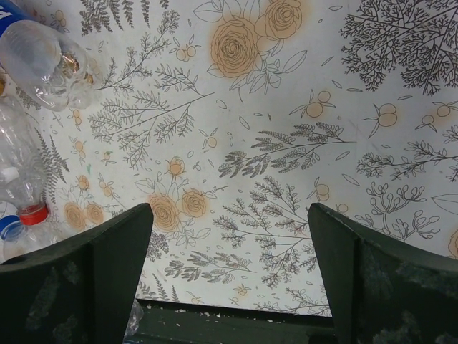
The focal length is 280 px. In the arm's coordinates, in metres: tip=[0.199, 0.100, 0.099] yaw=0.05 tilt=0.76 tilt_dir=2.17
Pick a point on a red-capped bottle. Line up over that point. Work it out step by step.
Red-capped bottle: pixel (22, 186)
Spot straight below the gripper: (278, 175)
Offset right in the picture: about -0.305 m
Offset up in the picture: about -0.037 m
Picture right, in the arm's axes = (cos(yaw), sin(yaw)) = (cos(0.05), sin(0.05)) = (0.999, 0.050)
Picture up, in the arm's axes = (-sin(yaw), cos(yaw)) = (-0.050, 0.999)
Move = offset right * picture right + offset up * picture up = -0.305 * (0.999, 0.050) + (-0.037) * (-0.050, 0.999) = (-0.303, -0.052) m
New position = tip + move = (0.199, 0.100) + (-0.303, -0.052) = (-0.104, 0.048) m
Length of the move = sqrt((-0.303)^2 + (-0.052)^2) = 0.307 m
Already lined up (within 0.02 m)? 0.307 >= 0.02, so no
